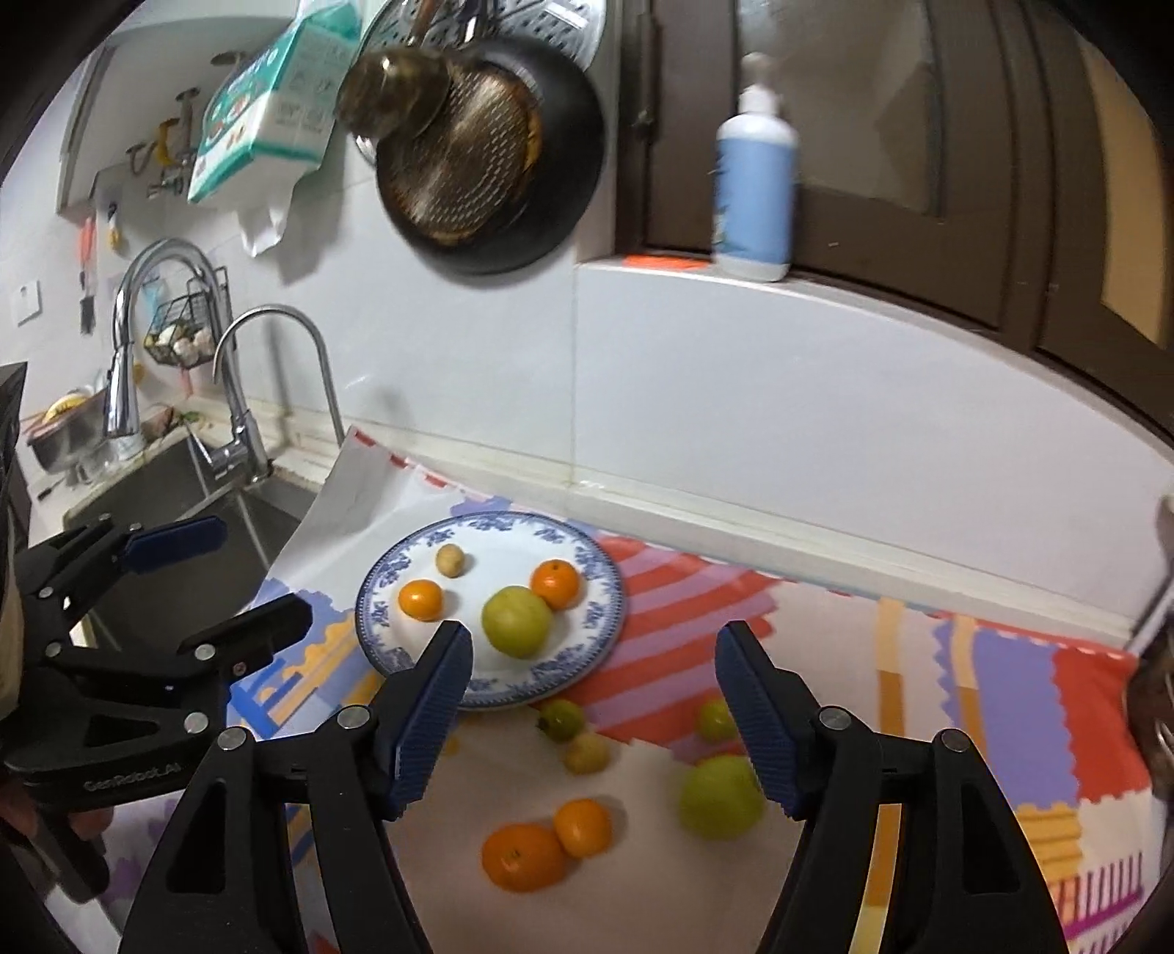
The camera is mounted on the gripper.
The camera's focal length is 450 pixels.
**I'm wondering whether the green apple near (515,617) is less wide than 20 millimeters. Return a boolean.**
false

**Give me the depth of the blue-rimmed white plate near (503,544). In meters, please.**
0.415

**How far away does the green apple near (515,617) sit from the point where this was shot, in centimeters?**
29.3

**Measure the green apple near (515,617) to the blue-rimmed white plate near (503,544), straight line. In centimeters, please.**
13.2

